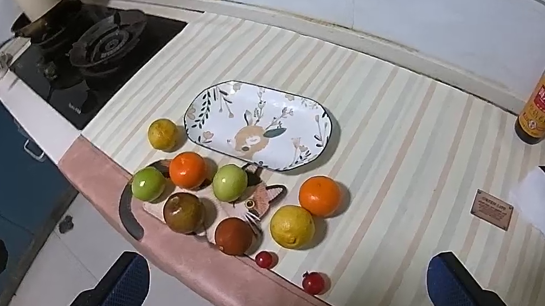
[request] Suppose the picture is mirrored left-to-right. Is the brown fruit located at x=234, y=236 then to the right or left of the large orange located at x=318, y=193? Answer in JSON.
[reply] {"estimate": "right"}
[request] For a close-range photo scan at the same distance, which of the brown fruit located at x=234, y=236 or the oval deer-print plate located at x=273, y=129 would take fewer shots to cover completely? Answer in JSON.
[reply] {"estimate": "the brown fruit"}
